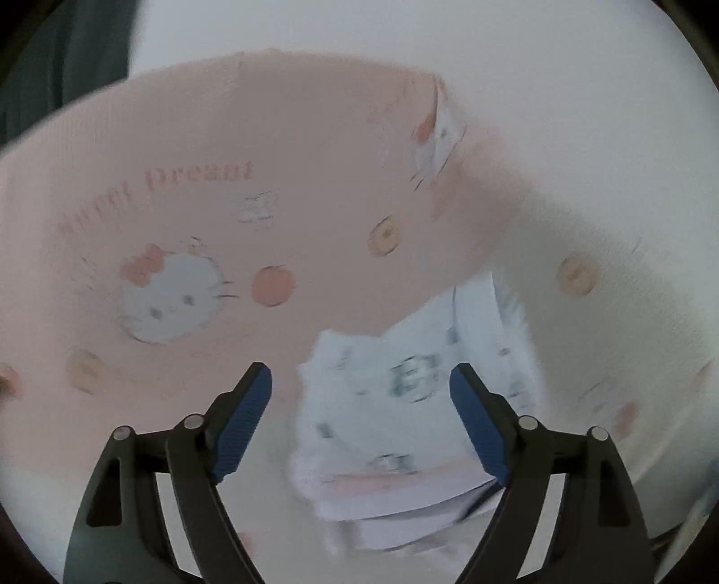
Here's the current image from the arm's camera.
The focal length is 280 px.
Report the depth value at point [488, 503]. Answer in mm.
189 mm
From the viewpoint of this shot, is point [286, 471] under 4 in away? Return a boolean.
False
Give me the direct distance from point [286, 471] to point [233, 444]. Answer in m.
0.227 m
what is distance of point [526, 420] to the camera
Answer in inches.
2.6 in
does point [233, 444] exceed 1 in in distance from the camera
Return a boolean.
True
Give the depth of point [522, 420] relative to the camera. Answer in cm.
6.7 cm
